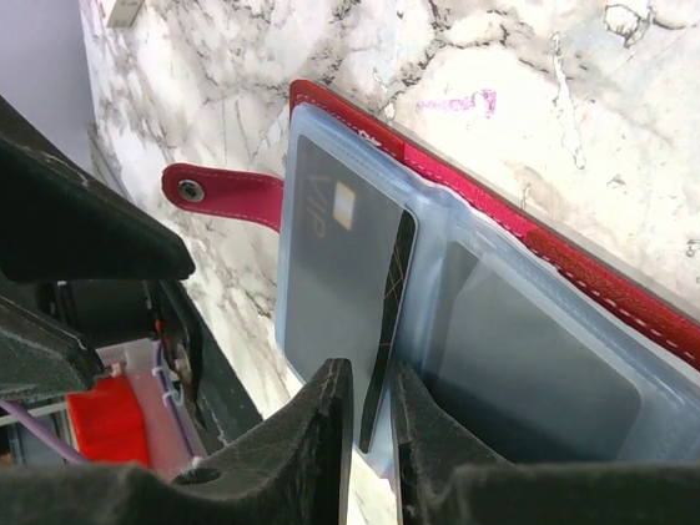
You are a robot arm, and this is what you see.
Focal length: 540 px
Operator: From the gripper's point of view, is the black credit card at (352, 225) more than 2 inches off center from its aim line? True or false?
Robot: false
Operator: Does the gripper undershoot the black credit card at (352, 225) with its fingertips when it advances 0.5 inches in its pointing direction? True or false?
Robot: true
